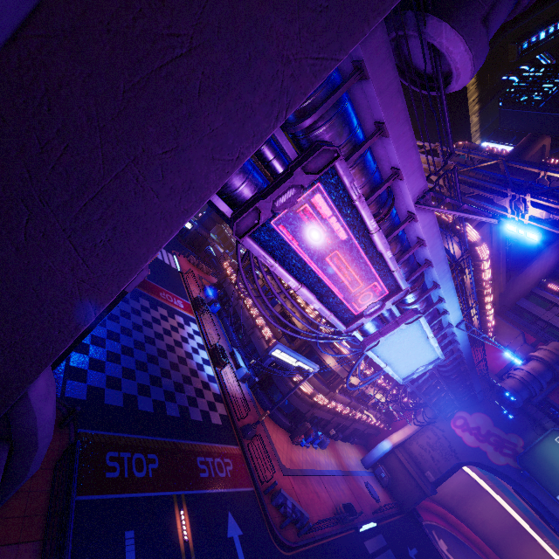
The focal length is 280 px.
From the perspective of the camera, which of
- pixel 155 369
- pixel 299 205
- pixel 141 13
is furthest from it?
pixel 155 369

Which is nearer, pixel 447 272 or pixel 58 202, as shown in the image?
pixel 58 202

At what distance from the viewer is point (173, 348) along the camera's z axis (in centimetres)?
2159

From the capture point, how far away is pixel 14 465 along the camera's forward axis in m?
6.25

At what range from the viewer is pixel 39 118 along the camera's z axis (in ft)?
11.1

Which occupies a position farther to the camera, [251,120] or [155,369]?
[155,369]

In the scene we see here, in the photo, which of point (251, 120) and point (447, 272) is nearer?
point (251, 120)

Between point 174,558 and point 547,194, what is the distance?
25.6 meters

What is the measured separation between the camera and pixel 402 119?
6.99 metres

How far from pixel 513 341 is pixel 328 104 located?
140 ft

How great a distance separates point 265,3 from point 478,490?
62.1 m

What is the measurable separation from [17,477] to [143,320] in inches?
608

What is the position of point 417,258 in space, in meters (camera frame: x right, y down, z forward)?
(6.18, -0.96, 12.55)

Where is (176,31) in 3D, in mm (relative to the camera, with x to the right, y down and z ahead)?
(-1284, -3097, 3496)

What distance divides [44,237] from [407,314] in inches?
494

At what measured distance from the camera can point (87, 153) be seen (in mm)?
3756

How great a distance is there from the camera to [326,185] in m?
6.78

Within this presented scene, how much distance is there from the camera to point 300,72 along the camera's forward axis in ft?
14.3

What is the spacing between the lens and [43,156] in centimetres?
358

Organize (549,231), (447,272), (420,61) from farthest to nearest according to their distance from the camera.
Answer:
(549,231)
(447,272)
(420,61)

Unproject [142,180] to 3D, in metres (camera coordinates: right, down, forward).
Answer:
(-2.06, -1.49, 4.21)

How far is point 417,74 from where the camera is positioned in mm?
7996

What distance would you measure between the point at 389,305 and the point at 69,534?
1235 cm
